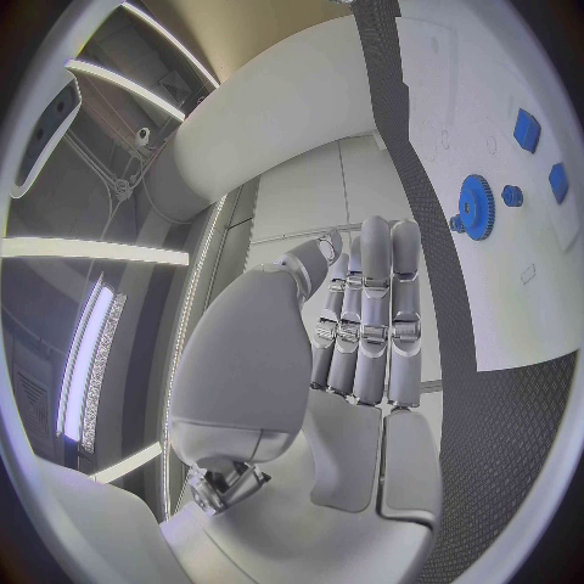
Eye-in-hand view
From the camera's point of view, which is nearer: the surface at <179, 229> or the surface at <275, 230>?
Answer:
Closer: the surface at <275, 230>
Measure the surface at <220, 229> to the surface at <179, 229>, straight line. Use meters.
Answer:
approx 0.49 meters
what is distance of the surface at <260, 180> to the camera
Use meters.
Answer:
Roughly 1.58 meters from the viewpoint.
